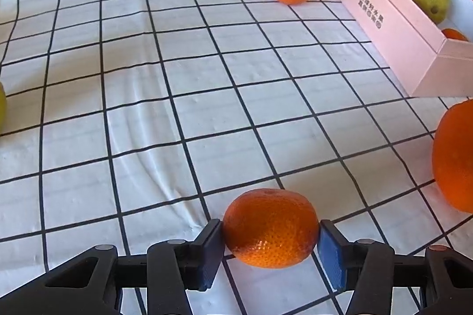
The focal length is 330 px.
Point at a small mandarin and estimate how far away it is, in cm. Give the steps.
Pixel: (270, 228)
Edge pixels: (268, 268), (272, 189)
Size in pixels = √((272 - 268)² + (268 - 189)²) = 79 px
Actual size ≈ 3.3 cm
Depth = focal length · actual size / size in pixels = 330 · 3.3 / 79 = 13.8 cm
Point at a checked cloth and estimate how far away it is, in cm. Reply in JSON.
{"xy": [100, 68], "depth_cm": 22.5}
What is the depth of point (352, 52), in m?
0.298
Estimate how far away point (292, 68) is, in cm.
26.5
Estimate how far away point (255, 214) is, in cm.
13.0
